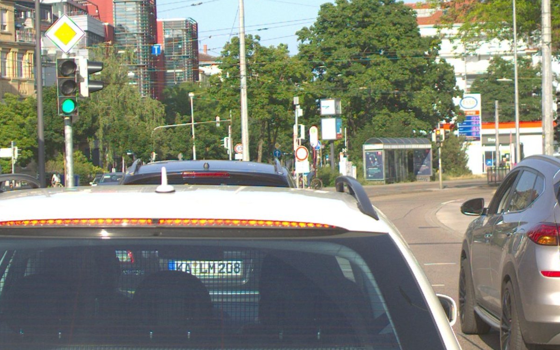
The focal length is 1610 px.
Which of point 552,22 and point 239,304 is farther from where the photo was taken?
point 552,22

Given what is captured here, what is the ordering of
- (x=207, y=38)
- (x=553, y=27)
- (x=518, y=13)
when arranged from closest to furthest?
(x=207, y=38) → (x=518, y=13) → (x=553, y=27)

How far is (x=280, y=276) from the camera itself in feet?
11.8

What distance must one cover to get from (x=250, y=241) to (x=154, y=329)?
370 mm

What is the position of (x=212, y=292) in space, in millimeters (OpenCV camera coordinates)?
(-155, 270, 3729)

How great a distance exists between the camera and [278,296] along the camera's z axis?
12.1 ft

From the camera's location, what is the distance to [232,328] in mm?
3486

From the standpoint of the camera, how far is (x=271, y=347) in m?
3.46

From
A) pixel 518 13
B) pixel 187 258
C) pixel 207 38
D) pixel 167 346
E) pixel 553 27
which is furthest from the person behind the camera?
pixel 553 27

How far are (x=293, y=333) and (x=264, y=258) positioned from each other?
0.74 feet

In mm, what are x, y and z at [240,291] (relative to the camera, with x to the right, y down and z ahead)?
(-89, 261, 3631)

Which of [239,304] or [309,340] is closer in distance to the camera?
[309,340]

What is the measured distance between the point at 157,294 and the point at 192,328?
126 millimetres

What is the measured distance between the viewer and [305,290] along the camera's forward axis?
11.8ft

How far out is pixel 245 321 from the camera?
3.43 meters

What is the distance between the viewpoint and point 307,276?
3562mm

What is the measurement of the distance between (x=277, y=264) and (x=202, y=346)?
0.41 m

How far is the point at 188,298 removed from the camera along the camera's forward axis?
3.72m

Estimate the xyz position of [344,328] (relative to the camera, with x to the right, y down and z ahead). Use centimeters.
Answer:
(15, 34, 361)

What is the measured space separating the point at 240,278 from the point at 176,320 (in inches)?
14.3

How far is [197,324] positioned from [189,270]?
40cm

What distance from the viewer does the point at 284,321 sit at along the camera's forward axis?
3.43 m
